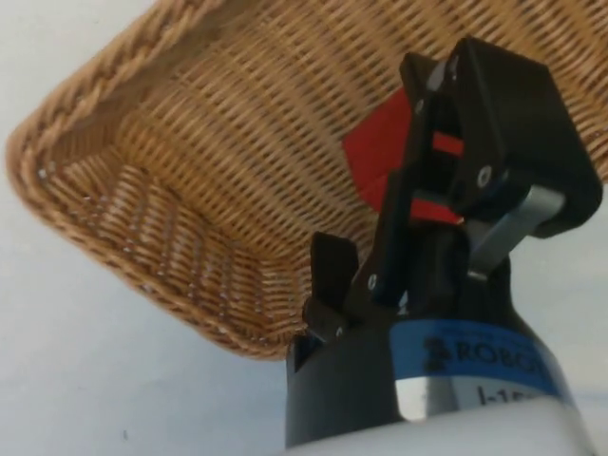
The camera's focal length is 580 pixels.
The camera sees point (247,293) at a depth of 35.5 cm.
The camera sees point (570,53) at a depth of 29.8 cm.
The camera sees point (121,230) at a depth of 29.8 cm.
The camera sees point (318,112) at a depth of 30.6 cm.
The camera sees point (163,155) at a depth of 31.5 cm.
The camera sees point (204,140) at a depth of 31.1 cm.
